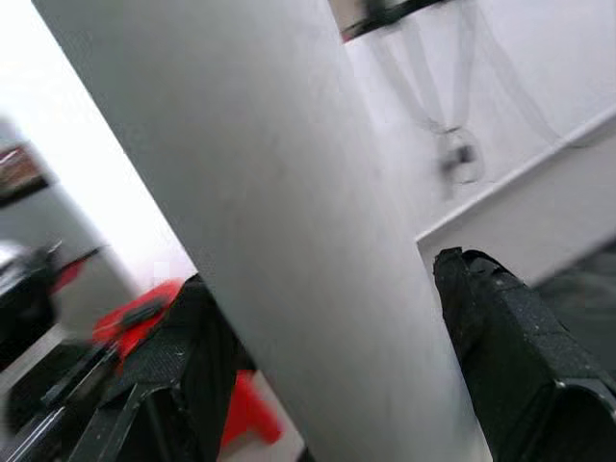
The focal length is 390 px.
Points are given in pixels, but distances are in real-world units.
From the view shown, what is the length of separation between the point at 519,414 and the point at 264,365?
1.64 inches

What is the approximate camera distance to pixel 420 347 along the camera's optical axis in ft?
0.217

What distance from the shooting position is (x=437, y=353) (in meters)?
0.069

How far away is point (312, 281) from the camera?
0.057 m

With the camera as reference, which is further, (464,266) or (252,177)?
(464,266)

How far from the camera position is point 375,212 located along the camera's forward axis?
6.0 centimetres

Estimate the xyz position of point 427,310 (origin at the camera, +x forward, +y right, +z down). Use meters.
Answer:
(0.068, 0.020, 0.014)

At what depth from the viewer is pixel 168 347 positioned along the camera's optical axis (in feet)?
0.211

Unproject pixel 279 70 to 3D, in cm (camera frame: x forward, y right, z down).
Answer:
(5.6, -0.4, -2.3)

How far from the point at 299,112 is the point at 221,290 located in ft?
0.097

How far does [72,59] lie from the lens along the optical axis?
5.7cm

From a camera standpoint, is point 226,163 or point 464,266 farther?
point 464,266

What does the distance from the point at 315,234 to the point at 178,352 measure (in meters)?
0.030

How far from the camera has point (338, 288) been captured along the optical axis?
0.058 metres

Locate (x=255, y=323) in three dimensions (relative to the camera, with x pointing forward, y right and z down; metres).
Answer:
(0.061, -0.009, 0.015)

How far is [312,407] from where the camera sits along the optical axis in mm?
64

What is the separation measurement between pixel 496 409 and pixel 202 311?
55 mm

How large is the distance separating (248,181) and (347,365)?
1.28 inches

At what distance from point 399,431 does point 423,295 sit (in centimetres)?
2.3

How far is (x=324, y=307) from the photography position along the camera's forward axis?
0.191ft
